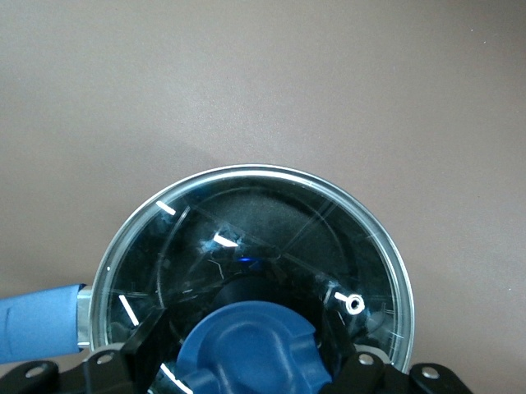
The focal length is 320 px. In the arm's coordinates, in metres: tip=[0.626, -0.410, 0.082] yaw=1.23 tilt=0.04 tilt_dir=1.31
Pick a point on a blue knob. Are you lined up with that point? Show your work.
Blue knob: at (251, 349)
Going straight down, the gripper lands at: (245, 320)
Offset right in the image ~ 0.003 m
Offset up in the image ~ 0.003 m
Image right, in the arm's axes = (cos(yaw), sin(yaw)) = (cos(1.23), sin(1.23)) = (0.334, 0.942)
Image up, in the arm's axes = (-sin(yaw), cos(yaw)) = (-0.942, 0.334)
Move = offset right * image right + offset up * image up = 0.003 * (0.334, 0.942) + 0.003 * (-0.942, 0.334) = (-0.002, 0.004) m
New position = tip + move = (0.626, -0.410) + (-0.002, 0.004) = (0.624, -0.406) m
Distance to move = sqrt((-0.002)**2 + 0.004**2) = 0.004 m
Lined up (within 0.02 m)? 0.004 < 0.02, so yes
